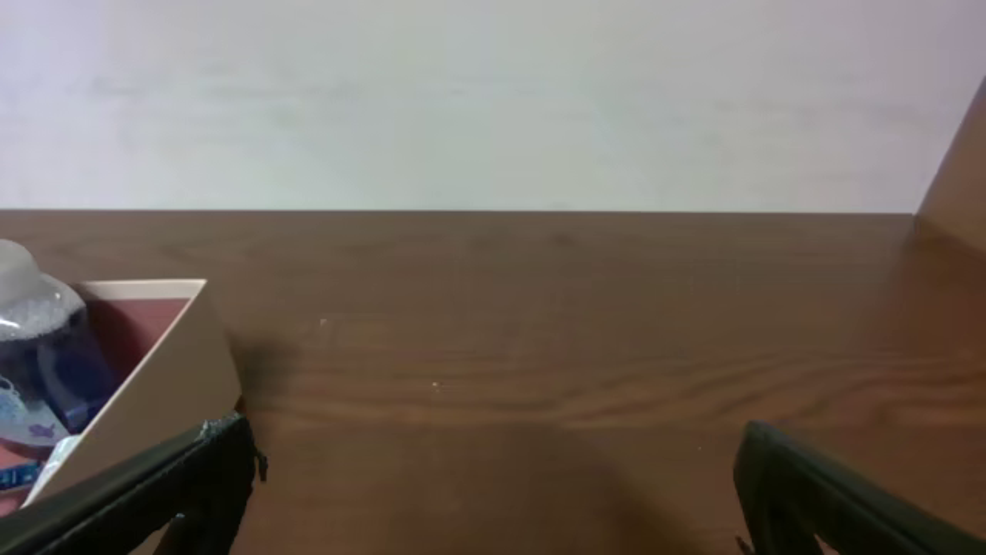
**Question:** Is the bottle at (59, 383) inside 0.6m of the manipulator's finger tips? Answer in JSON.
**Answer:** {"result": true}

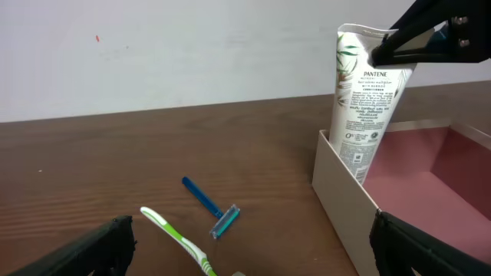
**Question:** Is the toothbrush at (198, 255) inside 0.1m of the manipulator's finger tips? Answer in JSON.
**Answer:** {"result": false}

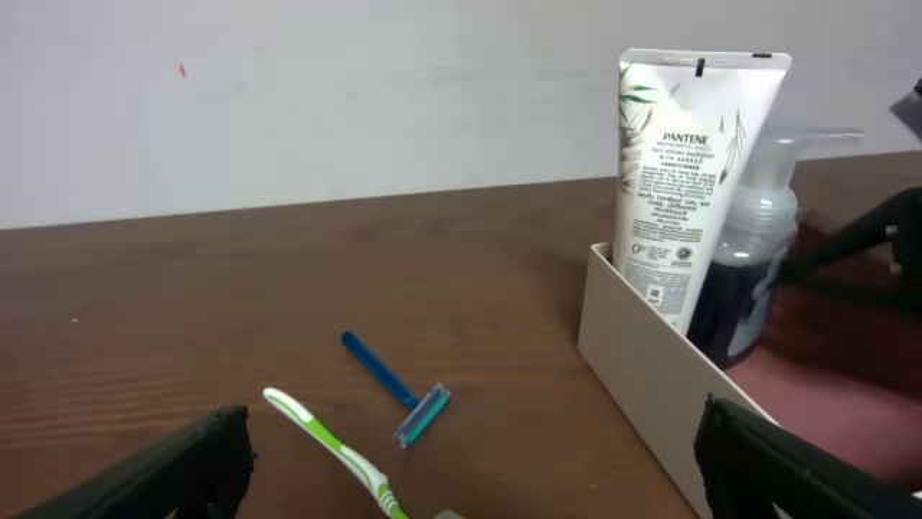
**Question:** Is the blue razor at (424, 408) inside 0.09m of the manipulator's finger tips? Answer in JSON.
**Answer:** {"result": false}

